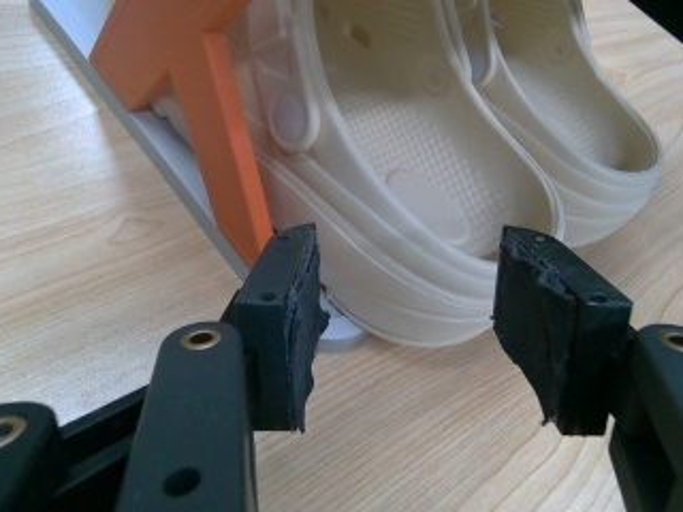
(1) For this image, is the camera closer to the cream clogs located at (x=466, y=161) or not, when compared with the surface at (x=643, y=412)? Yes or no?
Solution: No.
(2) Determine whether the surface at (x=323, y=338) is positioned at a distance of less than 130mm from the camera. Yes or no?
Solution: No.
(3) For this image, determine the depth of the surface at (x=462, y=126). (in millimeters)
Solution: Approximately 190mm.
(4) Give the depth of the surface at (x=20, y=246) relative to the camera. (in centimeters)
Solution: Approximately 17.5cm.
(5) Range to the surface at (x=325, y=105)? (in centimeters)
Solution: Approximately 14.8cm.
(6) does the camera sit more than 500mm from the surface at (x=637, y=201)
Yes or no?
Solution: No.
